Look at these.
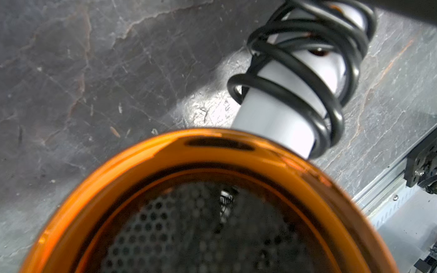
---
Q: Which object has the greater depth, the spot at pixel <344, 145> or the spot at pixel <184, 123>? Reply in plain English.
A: Looks like the spot at pixel <344, 145>.
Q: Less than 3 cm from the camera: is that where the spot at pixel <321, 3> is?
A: no
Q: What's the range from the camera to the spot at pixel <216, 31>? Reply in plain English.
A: The depth is 11.2 cm.
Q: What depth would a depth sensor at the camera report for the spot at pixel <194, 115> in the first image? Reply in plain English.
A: That's 12.5 cm.
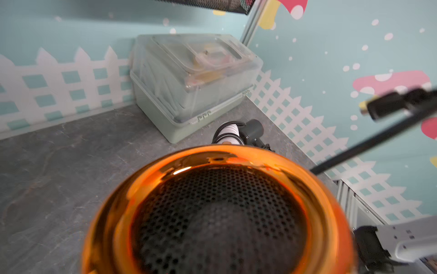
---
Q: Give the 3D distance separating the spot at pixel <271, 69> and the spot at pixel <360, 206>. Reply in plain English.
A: They're about 67.1 cm apart.
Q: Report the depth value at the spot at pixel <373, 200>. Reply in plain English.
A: Estimated at 63.7 cm.
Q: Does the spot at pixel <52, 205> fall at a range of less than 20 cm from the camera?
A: no
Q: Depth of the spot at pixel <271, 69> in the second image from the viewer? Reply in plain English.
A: It's about 72.6 cm away.
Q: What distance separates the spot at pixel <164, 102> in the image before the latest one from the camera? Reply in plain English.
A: About 11.2 cm from the camera.
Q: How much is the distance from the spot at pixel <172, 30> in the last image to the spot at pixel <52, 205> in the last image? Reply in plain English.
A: The distance is about 49.6 cm.
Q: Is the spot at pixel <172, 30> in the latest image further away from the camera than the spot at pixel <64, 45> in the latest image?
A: yes
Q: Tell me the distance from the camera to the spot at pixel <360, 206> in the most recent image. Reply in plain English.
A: Approximately 63.7 cm.
